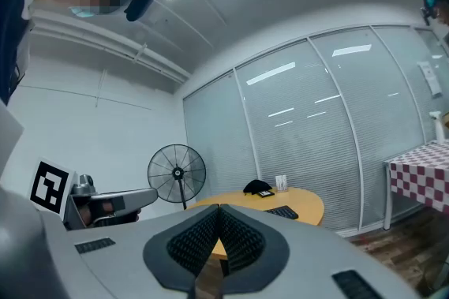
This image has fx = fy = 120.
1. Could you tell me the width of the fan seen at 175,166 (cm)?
74.6 centimetres
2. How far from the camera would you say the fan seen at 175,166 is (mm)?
Close to 1497 millimetres.
